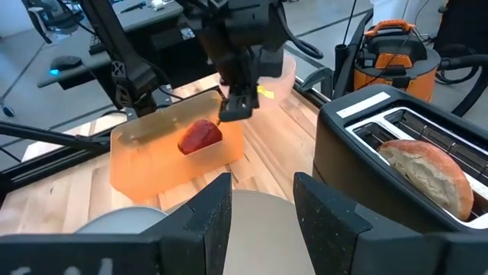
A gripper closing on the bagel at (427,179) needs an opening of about 37 mm.
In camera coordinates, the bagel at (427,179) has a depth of 216 mm.
